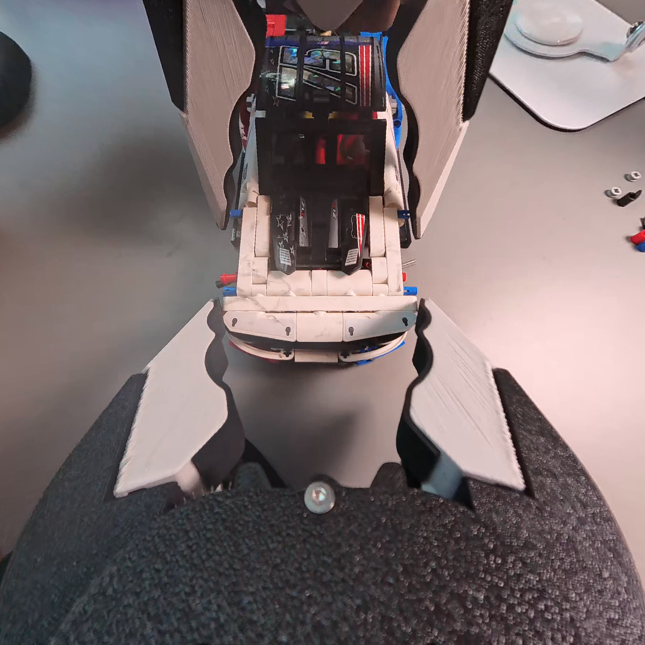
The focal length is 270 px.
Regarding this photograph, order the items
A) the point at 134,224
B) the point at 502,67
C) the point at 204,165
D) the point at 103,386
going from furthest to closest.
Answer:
the point at 502,67 > the point at 134,224 > the point at 103,386 > the point at 204,165

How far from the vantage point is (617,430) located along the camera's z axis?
16.4 cm

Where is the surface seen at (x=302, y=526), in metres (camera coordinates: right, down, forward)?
(-0.004, 0.036, 0.048)

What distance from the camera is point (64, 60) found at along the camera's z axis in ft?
0.853

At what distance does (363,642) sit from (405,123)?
26.8 centimetres

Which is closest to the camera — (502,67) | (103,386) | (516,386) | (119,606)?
(119,606)

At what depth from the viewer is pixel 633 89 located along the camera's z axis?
0.246 meters

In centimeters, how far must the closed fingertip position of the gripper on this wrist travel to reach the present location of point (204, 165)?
8.6

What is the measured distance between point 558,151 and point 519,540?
30.6 cm

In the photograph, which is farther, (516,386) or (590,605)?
(516,386)

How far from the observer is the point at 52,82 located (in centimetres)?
25.1

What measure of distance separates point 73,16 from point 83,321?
1.128 ft

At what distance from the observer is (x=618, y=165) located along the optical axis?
225mm

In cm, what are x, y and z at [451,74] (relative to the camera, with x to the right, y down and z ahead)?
(4.8, -9.2, 10.1)

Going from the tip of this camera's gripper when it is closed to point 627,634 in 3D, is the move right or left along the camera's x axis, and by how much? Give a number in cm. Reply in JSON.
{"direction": "right", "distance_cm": 4.5}

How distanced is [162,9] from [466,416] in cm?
15.8

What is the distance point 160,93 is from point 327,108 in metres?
0.197

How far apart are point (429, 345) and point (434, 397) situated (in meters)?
0.025

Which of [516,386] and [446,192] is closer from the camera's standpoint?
[516,386]

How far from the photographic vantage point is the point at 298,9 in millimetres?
129

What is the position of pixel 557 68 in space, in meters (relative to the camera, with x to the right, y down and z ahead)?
(0.221, -0.239, 0.255)

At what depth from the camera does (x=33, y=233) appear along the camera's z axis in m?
0.203

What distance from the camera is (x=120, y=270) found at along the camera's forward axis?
19.5 cm

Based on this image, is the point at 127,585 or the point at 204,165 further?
the point at 204,165

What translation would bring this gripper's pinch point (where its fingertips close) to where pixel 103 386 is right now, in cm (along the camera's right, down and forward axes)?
(-13.8, 5.4, 1.8)

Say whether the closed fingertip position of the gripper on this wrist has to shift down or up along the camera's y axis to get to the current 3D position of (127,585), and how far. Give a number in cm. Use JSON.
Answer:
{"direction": "down", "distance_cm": 5.4}

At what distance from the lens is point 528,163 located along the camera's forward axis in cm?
22.6
